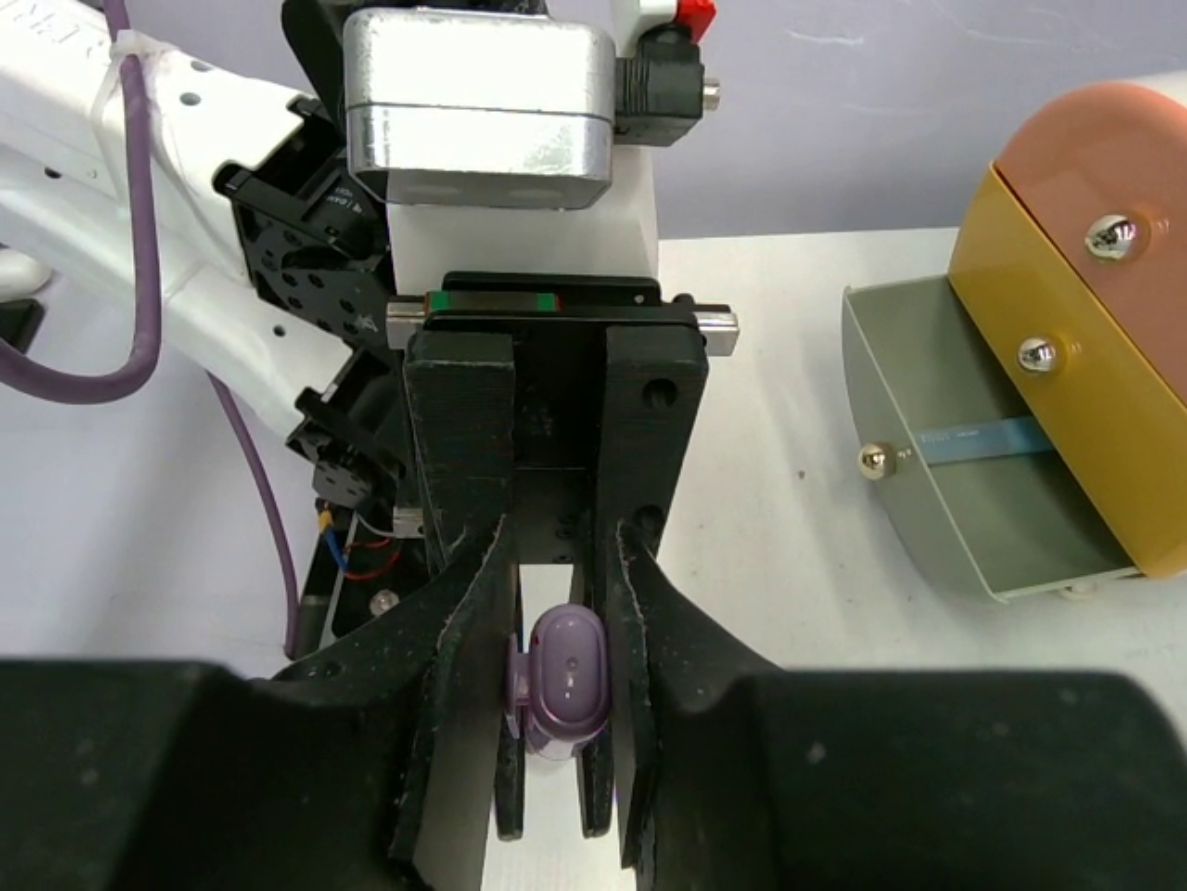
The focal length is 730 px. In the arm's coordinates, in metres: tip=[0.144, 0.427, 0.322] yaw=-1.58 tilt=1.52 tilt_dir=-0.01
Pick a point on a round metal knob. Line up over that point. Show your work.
Round metal knob: pixel (1115, 232)
Where the gripper would land: (639, 815)
Offset right in the image ≈ 0.216 m
Offset up in the image ≈ 0.179 m
Image right, in the arm's axes = (cos(yaw), sin(yaw)) = (cos(-1.58), sin(-1.58)) = (-0.009, -1.000)
Image up, in the arm's axes = (-sin(yaw), cos(yaw)) = (1.000, -0.009)
Move = offset right × image right + offset up × image up = 0.216 × (-0.009, -1.000) + 0.179 × (1.000, -0.009) = (0.177, -0.218) m
New position = tip + move = (0.144, 0.427) + (0.177, -0.218) = (0.321, 0.209) m
Length of the move = √(0.177² + (-0.218)²) = 0.281 m
Lined up already (within 0.02 m)? 0.281 ≥ 0.02, so no
